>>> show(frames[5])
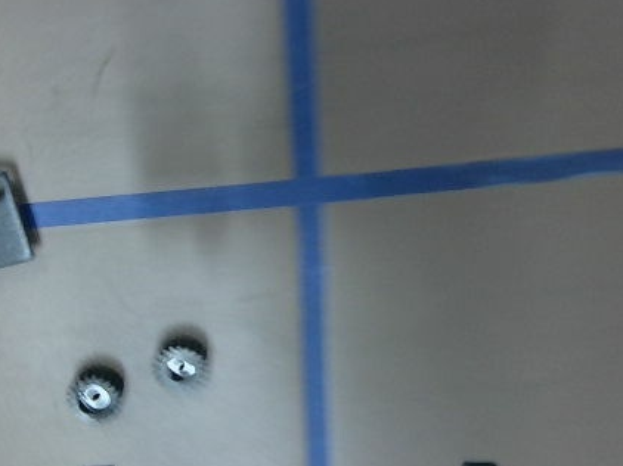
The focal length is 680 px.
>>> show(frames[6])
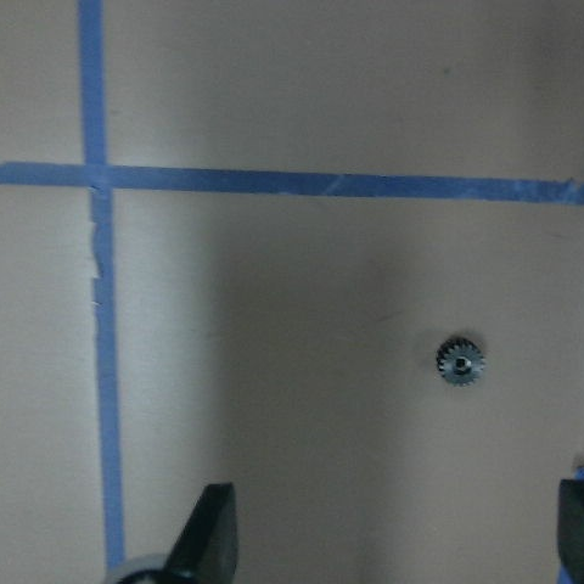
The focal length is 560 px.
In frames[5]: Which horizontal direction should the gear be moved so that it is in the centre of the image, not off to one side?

Right.

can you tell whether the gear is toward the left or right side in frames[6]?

Right.

